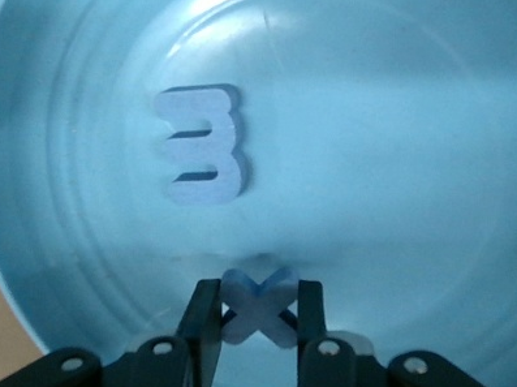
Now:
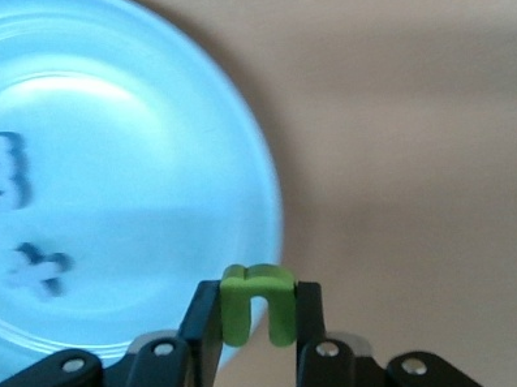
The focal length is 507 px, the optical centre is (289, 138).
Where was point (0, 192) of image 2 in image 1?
[211, 173]
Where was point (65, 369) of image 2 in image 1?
on the gripper
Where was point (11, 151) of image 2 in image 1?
[229, 113]
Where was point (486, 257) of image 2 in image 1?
out of view
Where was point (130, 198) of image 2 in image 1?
[404, 178]
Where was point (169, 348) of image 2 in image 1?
on the gripper
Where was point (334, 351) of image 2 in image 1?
on the gripper
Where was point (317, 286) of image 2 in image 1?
on the gripper
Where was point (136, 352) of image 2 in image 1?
on the gripper
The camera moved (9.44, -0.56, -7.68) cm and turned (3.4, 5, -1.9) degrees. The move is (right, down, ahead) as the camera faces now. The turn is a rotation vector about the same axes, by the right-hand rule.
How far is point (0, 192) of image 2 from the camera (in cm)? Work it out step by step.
Match in image 1: (211, 173)
Lens distortion: small
Without the rotation = (211, 173) rotated by (-3.4, -5, 1.9) degrees = (163, 201)
Parallax in x = 163 − 0 = 163 px
Pixels from centre = 163 − 289 = -126 px
Depth = (focal length × move right − pixels from centre × move ahead) / parallax = (507 × 9.44 − (-126) × (-7.68)) / 163 = (4786.08 − 967.68) / 163 = 3818.4 / 163 = 23.4 cm
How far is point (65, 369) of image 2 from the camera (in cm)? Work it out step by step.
Match in image 1: it moves with the camera, so can't triangulate
Depth by eye ≈ 10.8 cm
